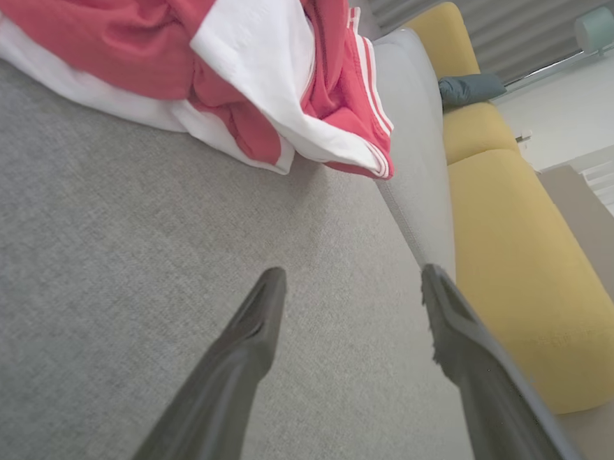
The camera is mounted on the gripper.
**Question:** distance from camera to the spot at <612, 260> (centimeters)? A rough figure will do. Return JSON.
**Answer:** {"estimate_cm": 103}

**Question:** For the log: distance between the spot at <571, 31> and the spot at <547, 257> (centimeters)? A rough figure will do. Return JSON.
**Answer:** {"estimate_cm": 322}

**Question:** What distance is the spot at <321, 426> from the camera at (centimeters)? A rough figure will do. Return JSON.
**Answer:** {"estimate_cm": 19}

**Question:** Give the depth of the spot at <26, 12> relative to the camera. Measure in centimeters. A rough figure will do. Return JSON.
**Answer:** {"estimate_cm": 13}

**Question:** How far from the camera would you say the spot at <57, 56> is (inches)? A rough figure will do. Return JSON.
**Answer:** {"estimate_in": 5}

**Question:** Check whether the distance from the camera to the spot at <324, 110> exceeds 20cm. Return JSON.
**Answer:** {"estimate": true}

